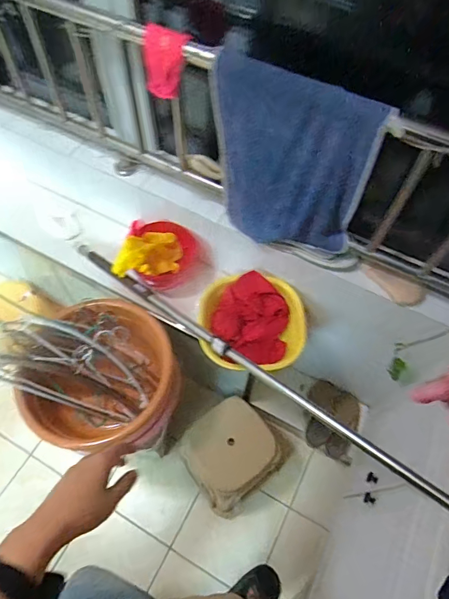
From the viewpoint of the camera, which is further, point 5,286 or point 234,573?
point 5,286

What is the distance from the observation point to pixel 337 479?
4.442 feet

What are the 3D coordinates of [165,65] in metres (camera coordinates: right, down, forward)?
(-0.113, -0.449, 0.773)

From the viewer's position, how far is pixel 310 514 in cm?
135.2

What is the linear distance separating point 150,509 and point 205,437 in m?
0.36

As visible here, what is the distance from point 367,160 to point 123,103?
602mm

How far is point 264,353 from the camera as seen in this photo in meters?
1.09

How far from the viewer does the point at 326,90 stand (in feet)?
2.15

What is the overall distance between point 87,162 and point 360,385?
1.07 meters

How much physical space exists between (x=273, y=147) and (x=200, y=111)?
30.5cm

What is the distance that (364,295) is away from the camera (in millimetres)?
1042

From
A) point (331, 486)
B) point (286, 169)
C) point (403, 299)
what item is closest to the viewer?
point (286, 169)

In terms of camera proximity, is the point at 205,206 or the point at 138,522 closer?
the point at 205,206

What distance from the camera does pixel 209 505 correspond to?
1.36 meters

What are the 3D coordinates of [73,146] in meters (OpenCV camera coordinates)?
(-0.434, -0.440, 1.158)

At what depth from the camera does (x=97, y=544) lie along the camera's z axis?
1238 mm

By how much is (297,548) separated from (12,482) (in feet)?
3.25

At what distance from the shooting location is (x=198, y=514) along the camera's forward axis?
1351 mm

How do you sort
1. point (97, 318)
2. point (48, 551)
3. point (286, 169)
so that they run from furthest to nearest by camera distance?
1. point (97, 318)
2. point (286, 169)
3. point (48, 551)

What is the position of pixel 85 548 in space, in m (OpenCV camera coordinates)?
(-0.422, 0.758, 1.222)

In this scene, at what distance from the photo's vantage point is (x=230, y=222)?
104.0cm

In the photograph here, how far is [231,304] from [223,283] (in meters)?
0.06
